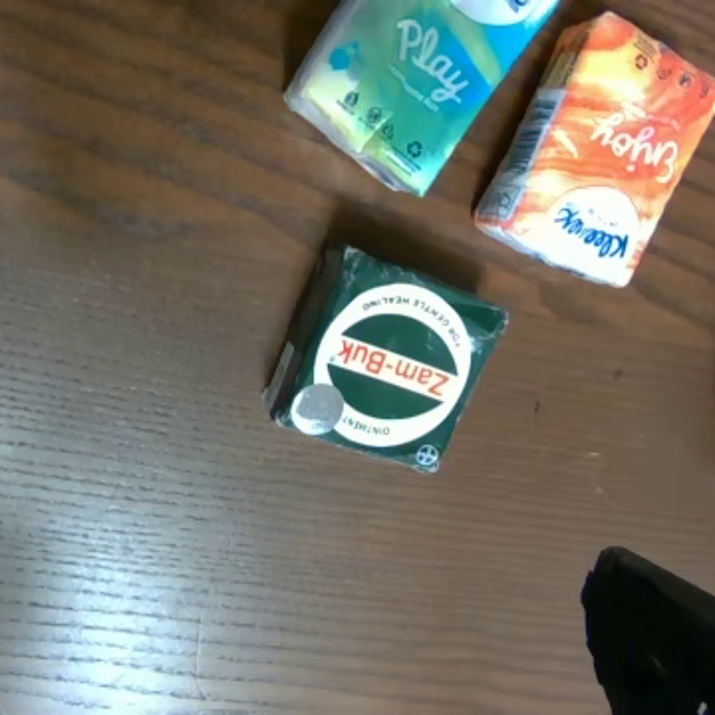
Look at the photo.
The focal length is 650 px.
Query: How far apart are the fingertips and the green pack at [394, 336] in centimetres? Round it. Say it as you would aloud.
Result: Twelve centimetres.
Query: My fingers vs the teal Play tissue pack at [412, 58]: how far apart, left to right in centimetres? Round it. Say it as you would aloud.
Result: Right: four centimetres.
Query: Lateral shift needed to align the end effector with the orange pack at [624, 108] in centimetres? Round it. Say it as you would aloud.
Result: Right: eleven centimetres.
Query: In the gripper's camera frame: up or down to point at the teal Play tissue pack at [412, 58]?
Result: Up.
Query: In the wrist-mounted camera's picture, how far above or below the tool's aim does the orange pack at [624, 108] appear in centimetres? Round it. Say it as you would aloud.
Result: Up: five centimetres.
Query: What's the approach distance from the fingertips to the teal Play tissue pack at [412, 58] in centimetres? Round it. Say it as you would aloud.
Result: Thirteen centimetres.
